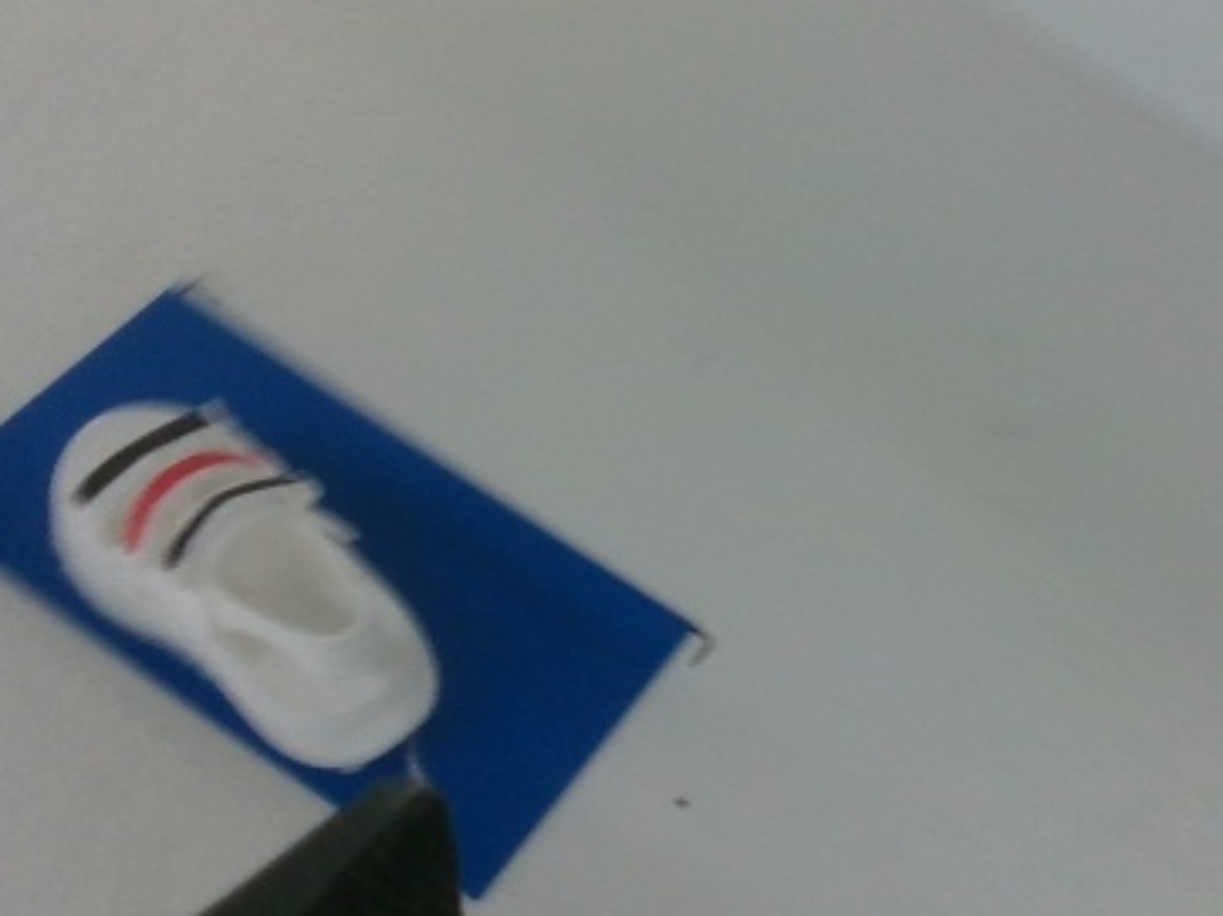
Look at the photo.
> Estimate the mat's real width, not how big it looks in the image.
102 mm.
